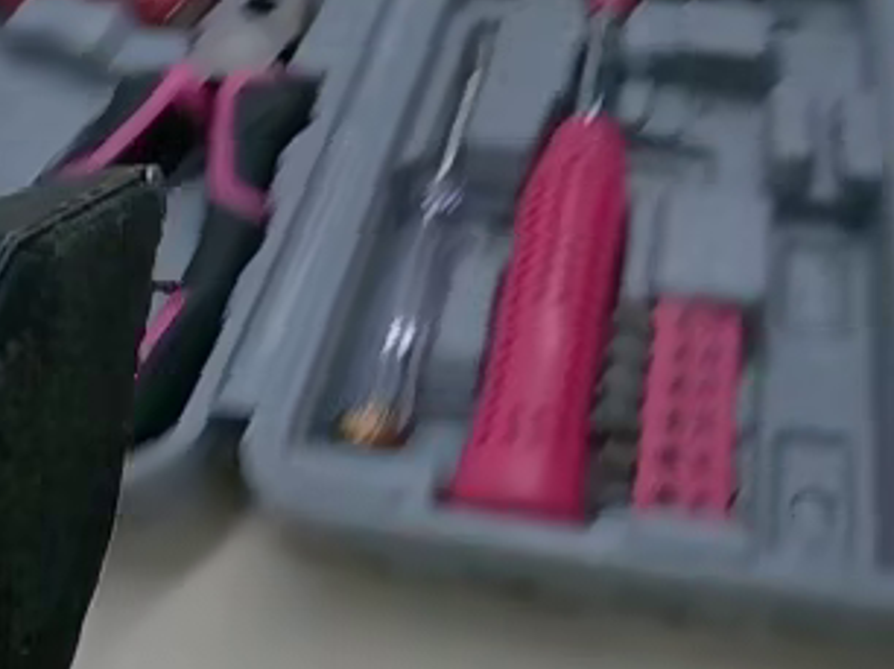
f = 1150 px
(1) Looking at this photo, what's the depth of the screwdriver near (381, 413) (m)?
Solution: 0.208 meters
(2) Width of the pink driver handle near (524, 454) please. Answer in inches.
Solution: 0.9 inches
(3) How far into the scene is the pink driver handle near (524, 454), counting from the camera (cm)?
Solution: 19.4 centimeters
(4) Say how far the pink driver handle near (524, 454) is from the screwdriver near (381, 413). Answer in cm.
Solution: 3.0 centimeters
